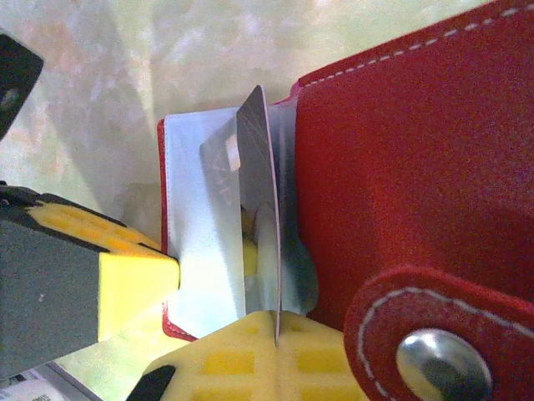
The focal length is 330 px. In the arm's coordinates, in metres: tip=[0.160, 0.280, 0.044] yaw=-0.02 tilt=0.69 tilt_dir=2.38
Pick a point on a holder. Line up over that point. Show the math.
Holder: pixel (401, 167)
Where the gripper would land: (321, 298)
Error right in the picture ≈ 0.036 m
Error up in the picture ≈ 0.043 m
Picture right, in the arm's axes = (cos(yaw), sin(yaw)) = (cos(-0.02), sin(-0.02)) = (1.000, -0.020)
Picture up, in the arm's axes = (-sin(yaw), cos(yaw)) = (0.020, 1.000)
Move = error right * picture right + error up * picture up = 0.036 * (1.000, -0.020) + 0.043 * (0.020, 1.000) = (0.037, 0.042) m
Target = tip + move = (0.160, 0.280) + (0.037, 0.042) = (0.197, 0.322) m
Length of the move = sqrt(0.037^2 + 0.042^2) = 0.056 m
Lined up to begin with (within 0.02 m)? 0.056 >= 0.02, so no
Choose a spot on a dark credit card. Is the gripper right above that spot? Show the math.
Dark credit card: pixel (259, 191)
Where the gripper would land: (321, 298)
Error right in the picture ≈ -0.005 m
Error up in the picture ≈ 0.039 m
Picture right, in the arm's axes = (cos(yaw), sin(yaw)) = (cos(-0.02), sin(-0.02)) = (1.000, -0.020)
Picture up, in the arm's axes = (-sin(yaw), cos(yaw)) = (0.020, 1.000)
Move = error right * picture right + error up * picture up = -0.005 * (1.000, -0.020) + 0.039 * (0.020, 1.000) = (-0.004, 0.039) m
Target = tip + move = (0.160, 0.280) + (-0.004, 0.039) = (0.156, 0.319) m
Length of the move = sqrt((-0.004)^2 + 0.039^2) = 0.039 m
Lined up (within 0.02 m)? 0.039 >= 0.02, so no
